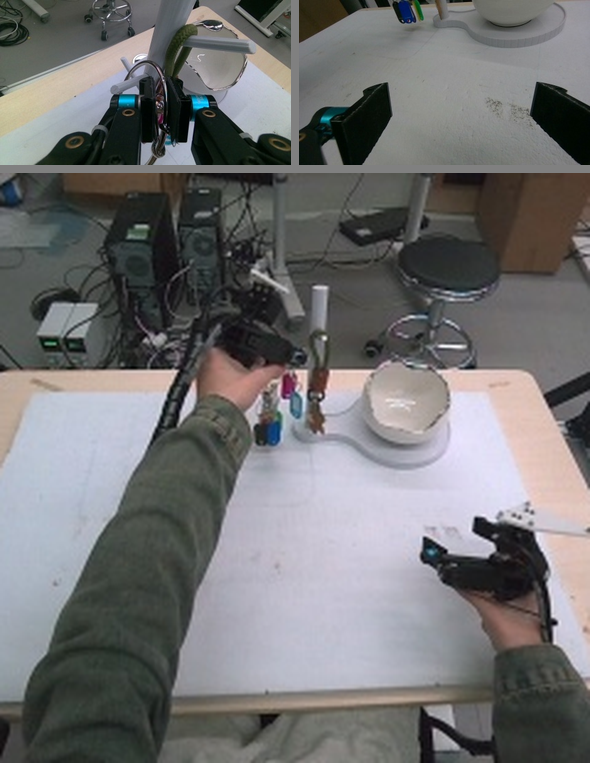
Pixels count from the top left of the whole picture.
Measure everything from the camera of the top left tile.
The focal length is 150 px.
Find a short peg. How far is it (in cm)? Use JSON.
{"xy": [128, 85], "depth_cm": 10.3}
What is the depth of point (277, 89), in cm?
35.6
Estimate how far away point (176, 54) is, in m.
0.115
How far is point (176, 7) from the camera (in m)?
0.090
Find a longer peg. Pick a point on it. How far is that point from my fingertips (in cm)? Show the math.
Where the fingertips would meet: at (158, 92), depth ≈ 11.4 cm
Longer peg: at (219, 43), depth ≈ 8.6 cm
Forward = object depth − fingertip depth = 8.6 − 11.4 = -2.8 cm
Right of the fingertips ≈ 3.3 cm
Down from the fingertips ≈ -3.0 cm
Total distance = √(forward² + right² + down²) = √((-2.8)² + 3.3² + (-3.0)²) = 5.3 cm
